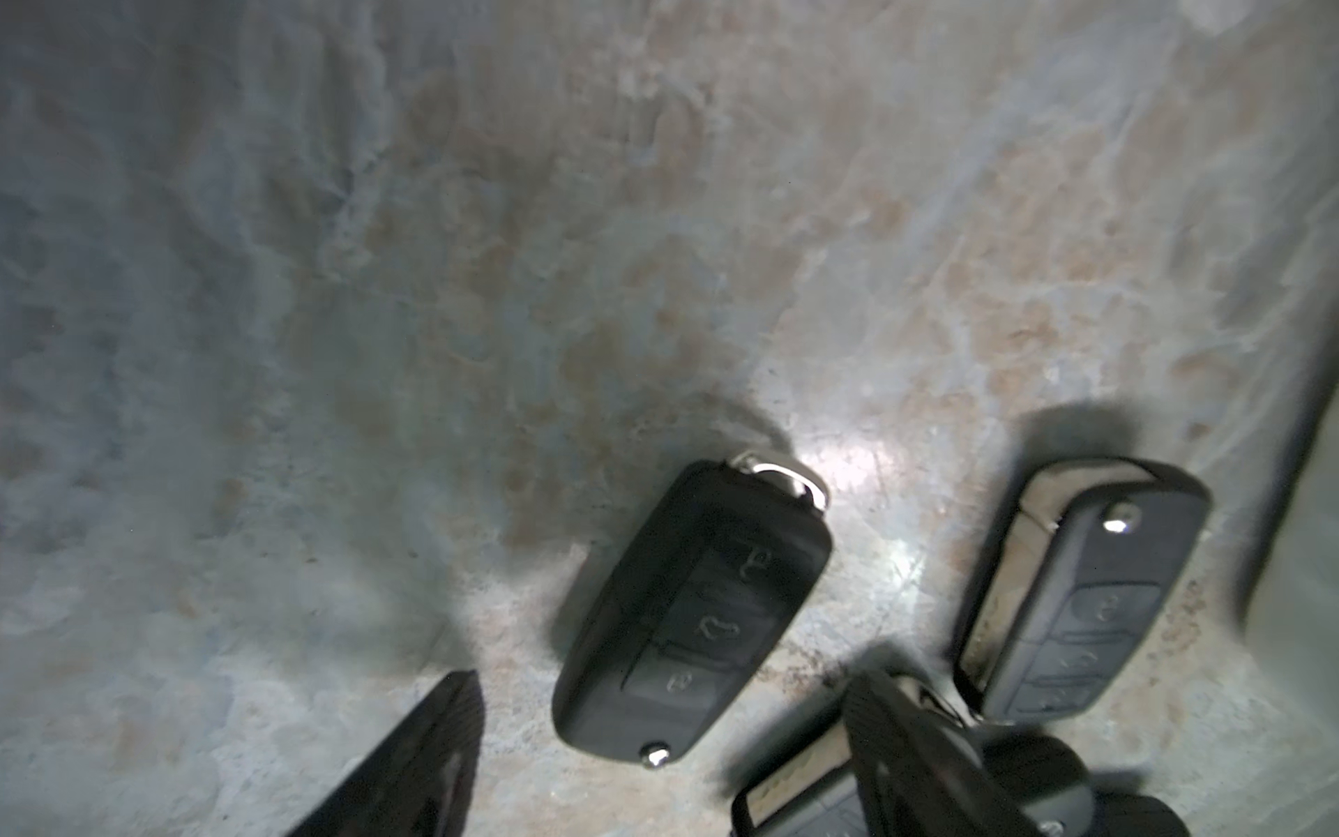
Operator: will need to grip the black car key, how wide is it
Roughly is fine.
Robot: 33 mm
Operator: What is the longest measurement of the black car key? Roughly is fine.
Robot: 68 mm
